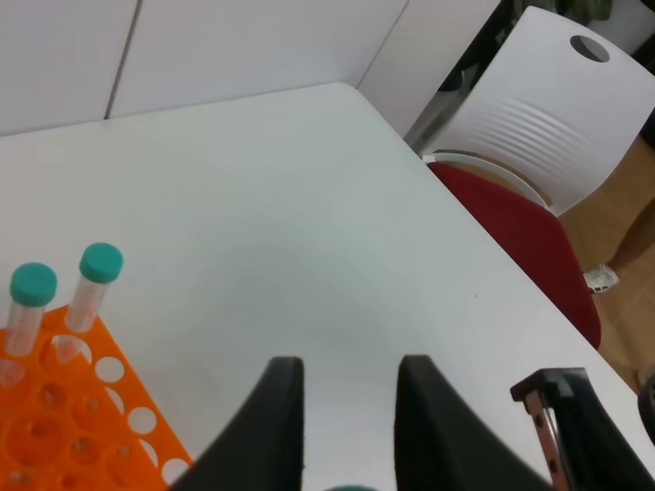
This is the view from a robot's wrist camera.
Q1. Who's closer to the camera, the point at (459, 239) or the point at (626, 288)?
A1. The point at (459, 239) is nearer the lens.

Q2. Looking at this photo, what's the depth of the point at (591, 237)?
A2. Roughly 2381 millimeters from the viewpoint.

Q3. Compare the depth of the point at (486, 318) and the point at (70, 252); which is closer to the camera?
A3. The point at (70, 252) is in front.

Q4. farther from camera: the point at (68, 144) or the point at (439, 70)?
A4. My answer is the point at (439, 70).

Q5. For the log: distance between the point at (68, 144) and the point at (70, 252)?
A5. It's about 110 millimeters.

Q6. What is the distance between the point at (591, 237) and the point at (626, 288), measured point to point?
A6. Around 238 millimeters, point to point.

